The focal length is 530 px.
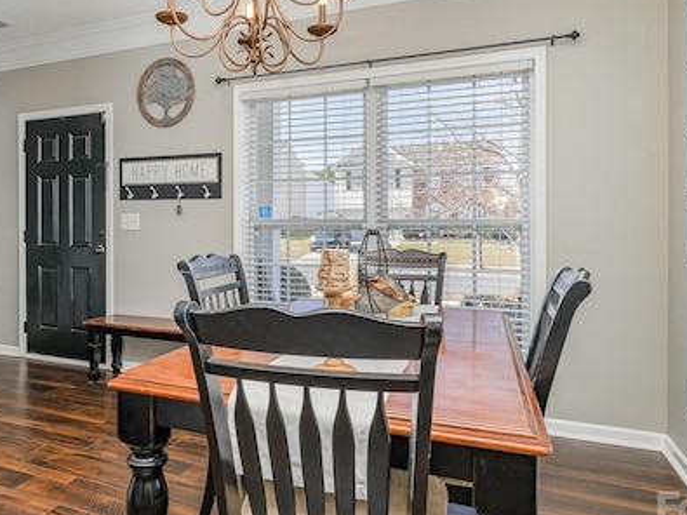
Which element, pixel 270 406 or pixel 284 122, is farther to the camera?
pixel 284 122

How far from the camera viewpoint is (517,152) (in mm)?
3148

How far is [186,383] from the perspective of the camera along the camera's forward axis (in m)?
1.34

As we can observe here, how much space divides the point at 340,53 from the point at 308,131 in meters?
0.54

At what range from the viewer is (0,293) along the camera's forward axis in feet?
14.8

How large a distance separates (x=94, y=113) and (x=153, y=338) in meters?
1.91

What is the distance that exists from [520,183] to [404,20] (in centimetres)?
122

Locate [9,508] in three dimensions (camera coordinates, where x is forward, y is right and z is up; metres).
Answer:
(2.09, -1.37, -1.03)

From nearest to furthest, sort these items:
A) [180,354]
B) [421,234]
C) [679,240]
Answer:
1. [180,354]
2. [679,240]
3. [421,234]

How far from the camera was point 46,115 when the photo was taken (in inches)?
166

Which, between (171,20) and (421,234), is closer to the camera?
(171,20)

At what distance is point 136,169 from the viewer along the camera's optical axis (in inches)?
157

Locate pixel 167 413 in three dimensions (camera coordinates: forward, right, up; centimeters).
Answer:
(136, -46, -40)

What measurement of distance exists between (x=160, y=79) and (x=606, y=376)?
3501 mm

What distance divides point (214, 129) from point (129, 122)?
816mm

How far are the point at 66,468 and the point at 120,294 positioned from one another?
1.85m

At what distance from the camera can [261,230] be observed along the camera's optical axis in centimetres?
371

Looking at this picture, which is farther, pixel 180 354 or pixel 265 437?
pixel 180 354

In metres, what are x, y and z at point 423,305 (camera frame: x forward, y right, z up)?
(2.52, 0.35, -0.21)

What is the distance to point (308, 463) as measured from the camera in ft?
3.40

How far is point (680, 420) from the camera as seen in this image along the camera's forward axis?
2.76m

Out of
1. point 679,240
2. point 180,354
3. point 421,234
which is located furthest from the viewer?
point 421,234

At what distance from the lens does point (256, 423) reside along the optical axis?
42.9 inches
